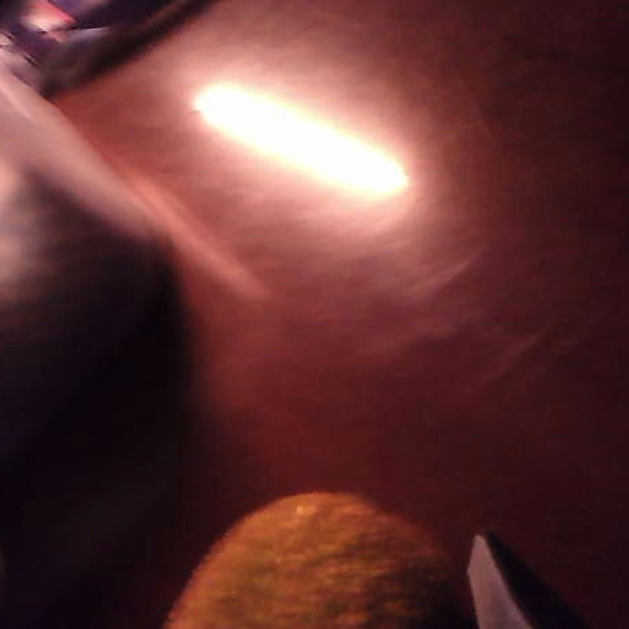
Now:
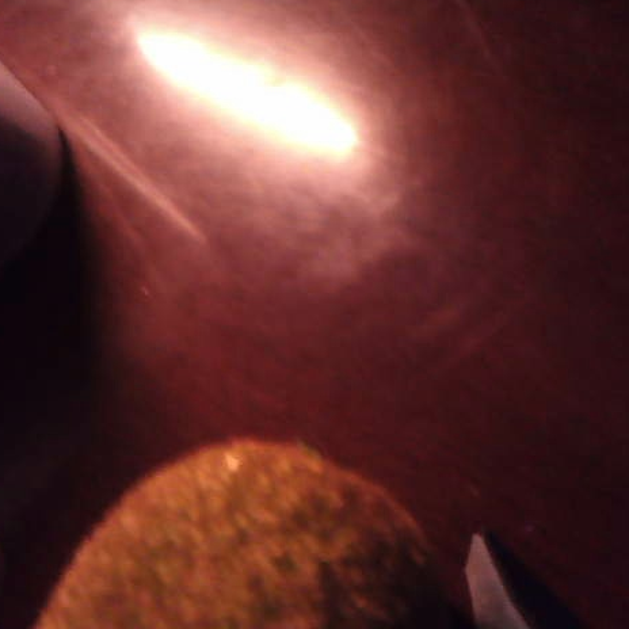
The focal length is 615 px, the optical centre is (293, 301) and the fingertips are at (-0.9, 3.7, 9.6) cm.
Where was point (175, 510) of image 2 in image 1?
[262, 543]
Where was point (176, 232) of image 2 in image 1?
[253, 309]
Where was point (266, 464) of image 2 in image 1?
[327, 510]
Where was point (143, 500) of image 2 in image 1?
[238, 538]
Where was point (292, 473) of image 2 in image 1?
[346, 517]
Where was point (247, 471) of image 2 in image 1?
[313, 515]
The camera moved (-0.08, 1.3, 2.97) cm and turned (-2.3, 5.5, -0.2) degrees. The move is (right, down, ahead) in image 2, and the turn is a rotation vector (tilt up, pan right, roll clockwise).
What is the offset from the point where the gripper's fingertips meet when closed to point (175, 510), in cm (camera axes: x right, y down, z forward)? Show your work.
In image 1: (262, 543)
Lens distortion: small
Corrected for the turn = (262, 543) rotated by (2.3, -5.5, 0.2) degrees = (202, 517)
Shift in x = 202 - 175 = 27 px
Pixels from centre = 202 - 293 = -91 px
Depth = (focal length × move right - pixels from centre × move ahead) / shift = (615 × (-0.08) - (-91) × 2.97) / 27 = (-49.2 - (-270.27)) / 27 = 221.07 / 27 = 8.2 cm
Right of the camera = (x - centre x) × depth / focal length = (175 - 293) × 8.2 / 615 = -1.6 cm
Down from the camera = (y - centre y) × depth / focal length = (510 - 301) × 8.2 / 615 = 2.8 cm
Offset = (right, down, depth) - fingertips = (-1.6, 2.8, 8.2) - (-0.9, 3.7, 9.6) = (-0.7, -0.9, -1.4) cm
Between the fingers? maybe
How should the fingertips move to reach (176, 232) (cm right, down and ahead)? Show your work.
In image 1: (253, 309)
Lens distortion: small
Corrected for the turn = (253, 309) rotated by (2.3, -5.5, 0.2) degrees = (193, 284)
Shift in y = 284 - 232 = 52 px
Pixels from centre = 284 - 301 = -17 px
Depth = (focal length × move down - pixels from centre × move ahead) / shift = (615 × 1.3 - (-17) × 2.97) / 52 = (799.5 - (-50.49)) / 52 = 849.99 / 52 = 16.3 cm
Right of the camera = (x - centre x) × depth / focal length = (176 - 293) × 16.3 / 615 = -3.1 cm
Down from the camera = (y - centre y) × depth / focal length = (232 - 301) × 16.3 / 615 = -1.8 cm
Offset = (right, down, depth) - fingertips = (-3.1, -1.8, 16.3) - (-0.9, 3.7, 9.6) = (-2.2, -5.5, 6.7) cm
Between the fingers? no
